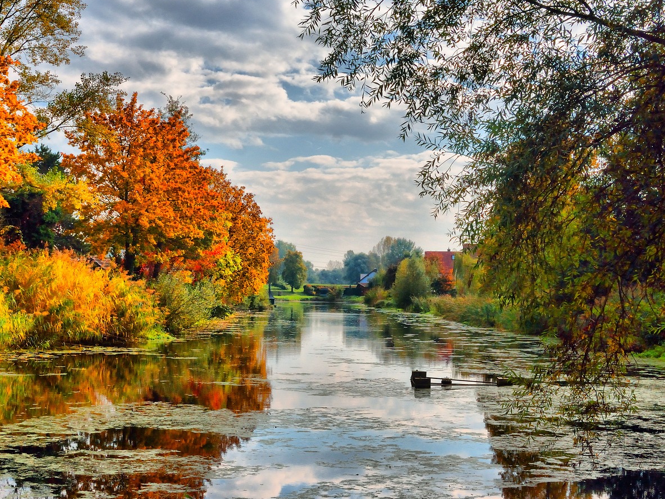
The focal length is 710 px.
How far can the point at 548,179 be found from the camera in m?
6.06

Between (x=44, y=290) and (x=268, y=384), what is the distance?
7.35 metres

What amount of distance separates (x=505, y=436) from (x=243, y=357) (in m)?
10.7

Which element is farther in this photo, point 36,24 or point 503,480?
point 36,24

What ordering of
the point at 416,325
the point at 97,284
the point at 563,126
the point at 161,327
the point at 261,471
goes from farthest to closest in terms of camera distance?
the point at 416,325 > the point at 161,327 > the point at 97,284 > the point at 261,471 > the point at 563,126

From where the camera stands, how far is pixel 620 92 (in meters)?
5.98

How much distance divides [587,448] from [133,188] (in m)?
21.2

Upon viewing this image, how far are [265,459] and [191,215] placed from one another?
2189 centimetres

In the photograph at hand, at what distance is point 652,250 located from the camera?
5872mm

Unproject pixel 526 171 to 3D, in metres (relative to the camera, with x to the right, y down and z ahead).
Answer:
(1.55, -0.62, 5.94)

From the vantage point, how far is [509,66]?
6.86 meters

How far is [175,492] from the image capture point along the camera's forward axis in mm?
6389

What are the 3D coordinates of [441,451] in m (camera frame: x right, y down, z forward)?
(1.31, 2.44, 8.63)

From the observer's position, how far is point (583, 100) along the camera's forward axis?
237 inches

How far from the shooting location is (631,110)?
5.96 meters

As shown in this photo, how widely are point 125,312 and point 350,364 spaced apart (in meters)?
7.13

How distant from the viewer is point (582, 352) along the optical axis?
22.5 ft

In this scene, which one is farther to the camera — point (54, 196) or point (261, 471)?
point (54, 196)

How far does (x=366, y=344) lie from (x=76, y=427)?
56.2 ft

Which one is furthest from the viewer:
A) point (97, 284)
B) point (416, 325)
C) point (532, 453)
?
point (416, 325)

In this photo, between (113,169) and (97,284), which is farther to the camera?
(113,169)

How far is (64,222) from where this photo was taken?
45.8 meters

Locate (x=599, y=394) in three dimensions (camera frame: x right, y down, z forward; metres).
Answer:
(2.78, 1.52, 7.62)
